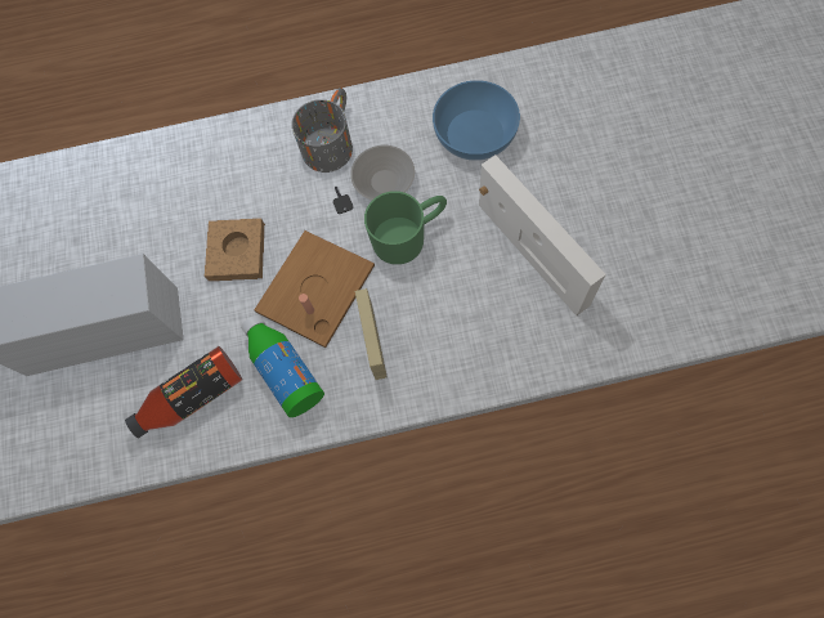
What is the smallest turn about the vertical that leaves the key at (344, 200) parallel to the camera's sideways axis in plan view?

69°

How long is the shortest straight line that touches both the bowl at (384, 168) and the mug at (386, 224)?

13 millimetres

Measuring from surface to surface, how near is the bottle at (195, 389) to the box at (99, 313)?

51 millimetres

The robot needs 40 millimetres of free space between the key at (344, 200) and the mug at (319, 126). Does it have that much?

No

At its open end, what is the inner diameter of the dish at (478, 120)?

121 millimetres

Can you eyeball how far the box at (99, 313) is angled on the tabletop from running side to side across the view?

13°

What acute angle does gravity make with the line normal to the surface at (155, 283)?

90°

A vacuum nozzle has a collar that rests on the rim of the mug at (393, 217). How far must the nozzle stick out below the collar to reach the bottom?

67 millimetres

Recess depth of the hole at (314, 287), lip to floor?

4 millimetres

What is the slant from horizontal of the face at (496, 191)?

89°

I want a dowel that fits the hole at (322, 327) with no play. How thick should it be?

22 millimetres

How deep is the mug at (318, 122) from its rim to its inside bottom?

67 millimetres

